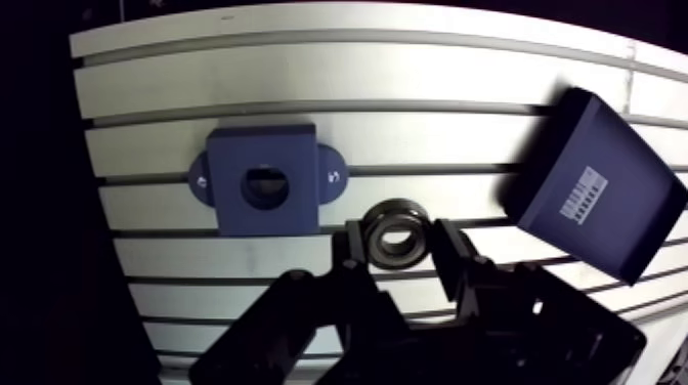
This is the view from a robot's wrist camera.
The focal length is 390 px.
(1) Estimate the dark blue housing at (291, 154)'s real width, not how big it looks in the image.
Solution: 79 mm
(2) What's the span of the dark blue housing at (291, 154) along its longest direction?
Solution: 119 mm
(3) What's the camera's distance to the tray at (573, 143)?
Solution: 257 mm
